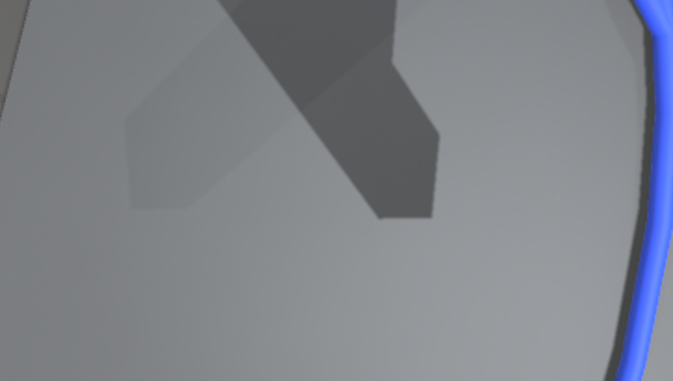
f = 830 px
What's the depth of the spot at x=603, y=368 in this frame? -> Close to 8.7 in.
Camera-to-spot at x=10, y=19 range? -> It's about 6.8 in away.
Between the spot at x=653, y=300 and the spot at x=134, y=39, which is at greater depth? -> The spot at x=653, y=300, I'd say.
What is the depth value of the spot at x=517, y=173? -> I'd estimate 7.9 in.
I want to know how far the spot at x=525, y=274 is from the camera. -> 8.2 in.
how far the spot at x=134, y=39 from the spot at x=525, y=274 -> approx 4.3 in
